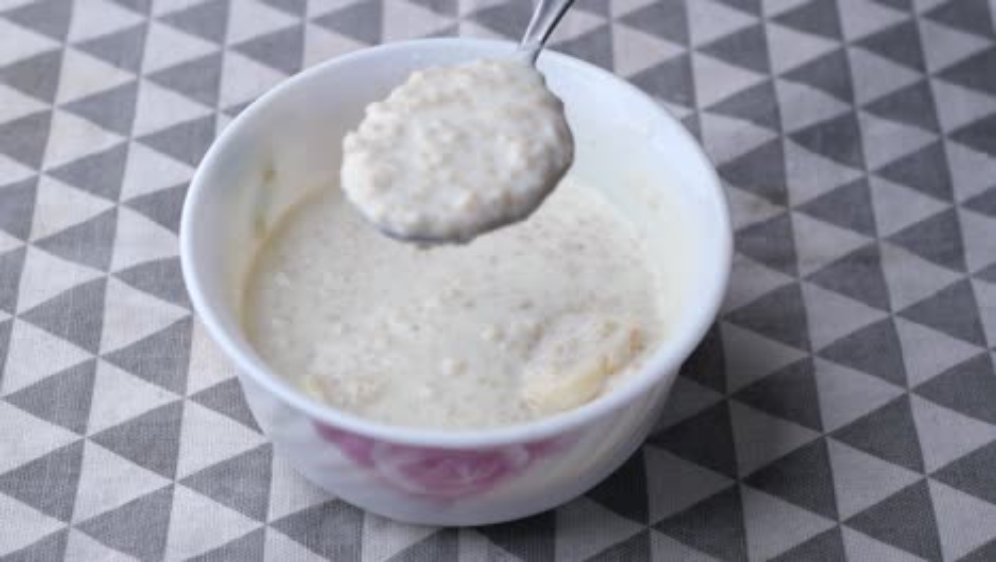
**Question:** How much distance separates the camera from the white ceramic bowl?
**Answer:** 434 mm

**Question:** Tell me how far into the scene the banana slice at x=577, y=360 sits, measured from the camera.
**Answer:** 465 mm

**Question:** Let me check the distance from the banana slice at x=577, y=360 to the white ceramic bowl at x=437, y=456.
**Answer:** 47 mm

**Question:** Find the distance between the point at x=465, y=384 and the camera.
**Answer:** 460 mm

**Question:** Between the point at x=935, y=445 and the point at x=622, y=273, what's the distance?
**Answer:** 84 mm

